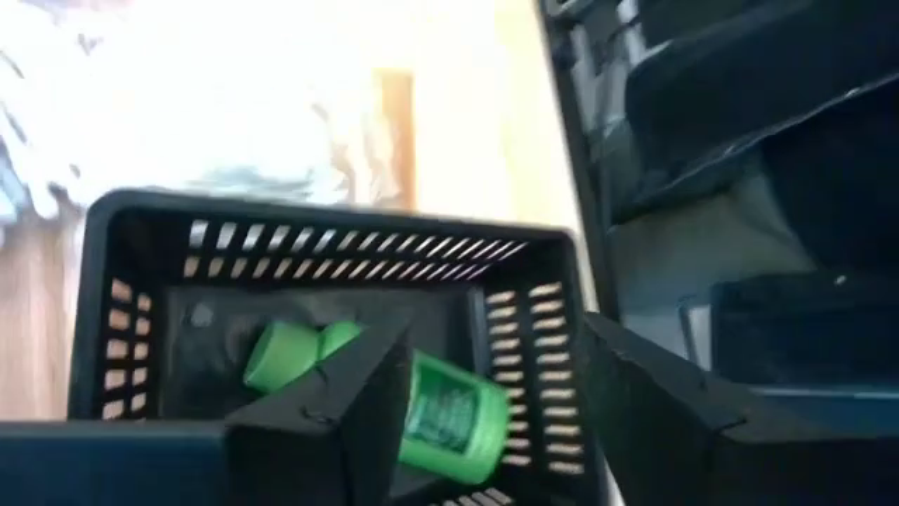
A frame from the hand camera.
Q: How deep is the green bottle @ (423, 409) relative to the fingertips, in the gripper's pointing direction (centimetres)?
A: The green bottle @ (423, 409) is 4 cm ahead.
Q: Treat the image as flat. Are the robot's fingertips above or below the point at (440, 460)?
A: In the image, the robot's fingertips are above the point at (440, 460).
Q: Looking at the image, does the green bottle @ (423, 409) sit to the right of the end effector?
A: nope
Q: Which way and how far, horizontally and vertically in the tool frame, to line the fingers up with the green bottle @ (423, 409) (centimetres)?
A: The gripper should go 2 cm to the left and 5 cm down.
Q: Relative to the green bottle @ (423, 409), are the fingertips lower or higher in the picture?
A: In the picture, the fingertips appear higher than the green bottle @ (423, 409).
